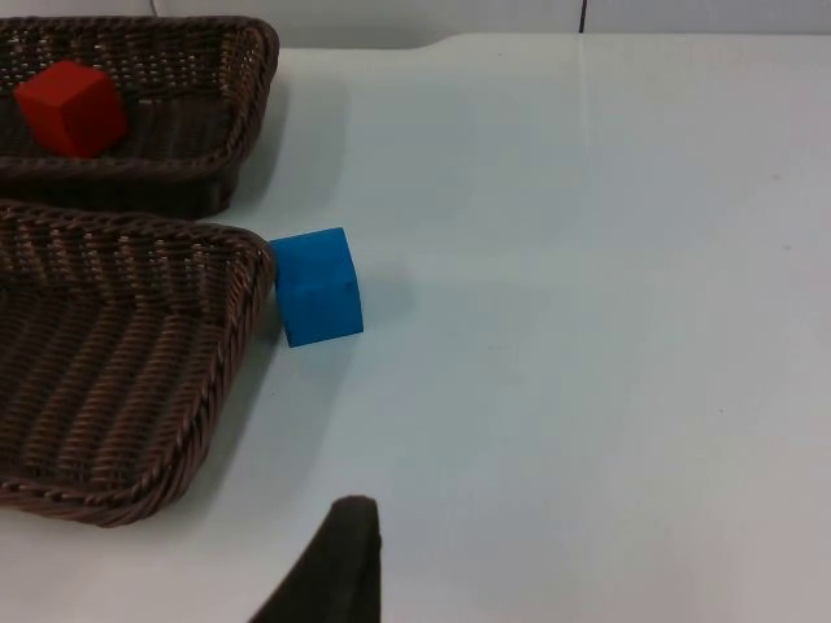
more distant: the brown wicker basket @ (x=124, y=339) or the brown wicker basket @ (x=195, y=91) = the brown wicker basket @ (x=195, y=91)
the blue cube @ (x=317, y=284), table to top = 2 inches
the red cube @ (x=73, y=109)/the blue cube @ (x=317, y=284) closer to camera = the blue cube
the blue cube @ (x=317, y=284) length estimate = 3 inches
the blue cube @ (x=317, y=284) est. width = 2 inches
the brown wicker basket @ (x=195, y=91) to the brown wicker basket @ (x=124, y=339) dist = 10 inches
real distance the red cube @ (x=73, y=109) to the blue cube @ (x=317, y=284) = 10 inches
